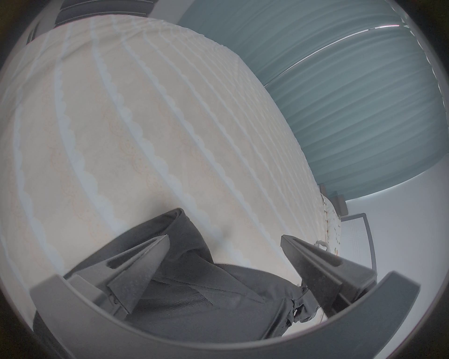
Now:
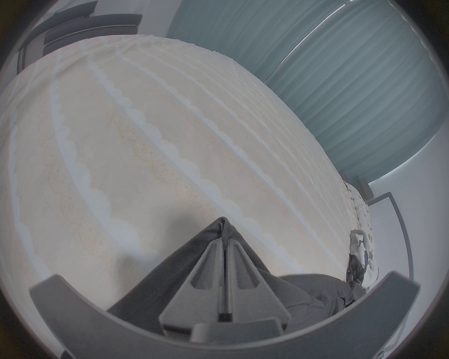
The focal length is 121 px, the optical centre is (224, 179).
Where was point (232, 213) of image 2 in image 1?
[188, 204]
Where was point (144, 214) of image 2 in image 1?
[121, 195]
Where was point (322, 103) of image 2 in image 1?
[316, 117]
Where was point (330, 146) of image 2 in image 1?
[314, 159]
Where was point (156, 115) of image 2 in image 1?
[142, 114]
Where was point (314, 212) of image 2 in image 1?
[272, 217]
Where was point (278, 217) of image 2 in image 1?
[231, 215]
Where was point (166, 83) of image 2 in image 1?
[158, 81]
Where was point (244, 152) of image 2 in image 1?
[212, 155]
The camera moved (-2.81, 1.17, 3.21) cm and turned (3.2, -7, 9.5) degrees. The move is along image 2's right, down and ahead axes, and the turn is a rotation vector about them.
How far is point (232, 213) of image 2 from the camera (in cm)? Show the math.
In image 1: (188, 204)
Lens distortion: small
Without the rotation = (188, 204) rotated by (-3.2, 7, -9.5) degrees = (208, 215)
Shift in x = 208 - 232 = -24 px
Pixels from centre = 208 - 224 = -16 px
Depth = (focal length * move right - pixels from centre * move ahead) / shift = (121 * (-2.81) - (-16) * 3.21) / (-24) = (-340.01 - (-51.36)) / (-24) = -288.65 / (-24) = 12.0 cm
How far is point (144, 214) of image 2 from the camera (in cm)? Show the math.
In image 1: (121, 195)
Lens distortion: too large to triangulate
Depth: about 7.5 cm
